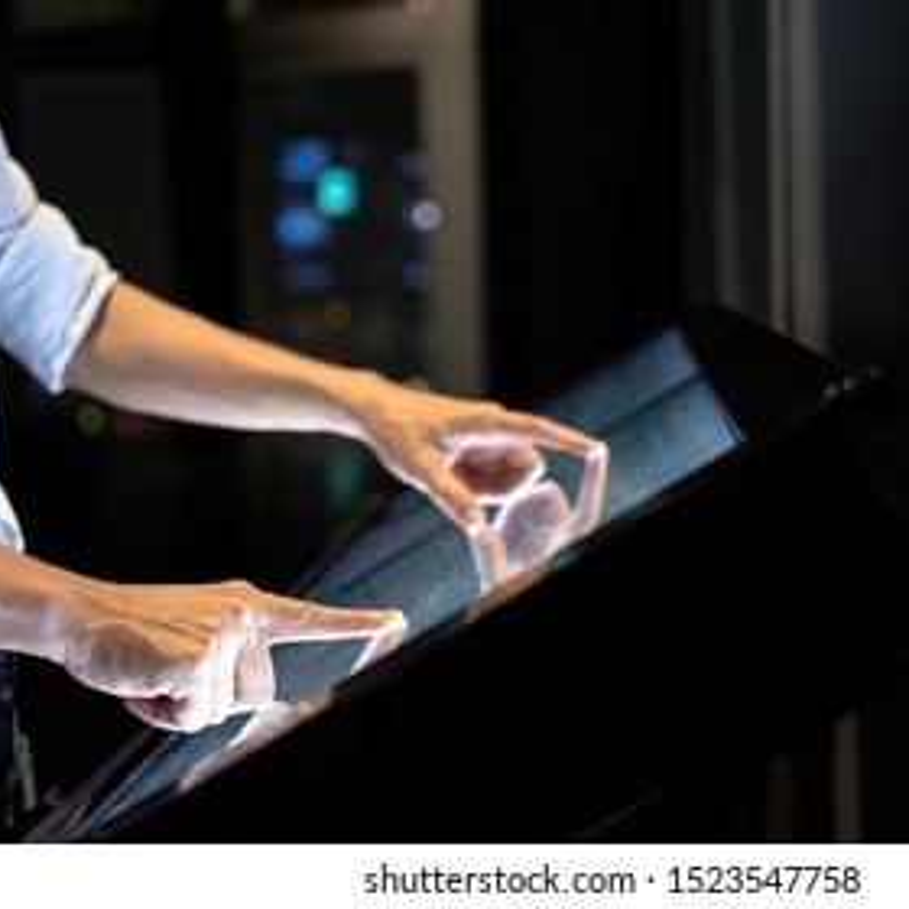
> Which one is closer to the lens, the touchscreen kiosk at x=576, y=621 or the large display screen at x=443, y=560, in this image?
The touchscreen kiosk
